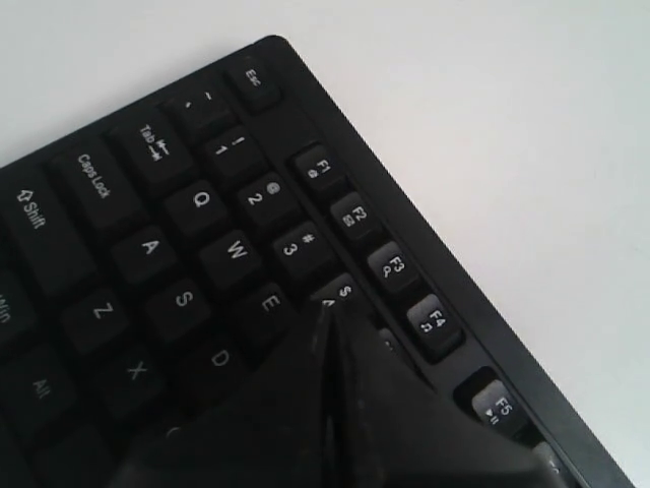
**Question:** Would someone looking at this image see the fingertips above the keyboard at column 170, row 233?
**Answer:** No.

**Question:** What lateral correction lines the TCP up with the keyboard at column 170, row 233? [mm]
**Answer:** Approximately 46 mm to the left.

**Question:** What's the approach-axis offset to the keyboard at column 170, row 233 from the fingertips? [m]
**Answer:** Roughly 0.036 m.

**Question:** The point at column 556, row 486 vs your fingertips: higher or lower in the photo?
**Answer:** The point at column 556, row 486 is lower in the photo.

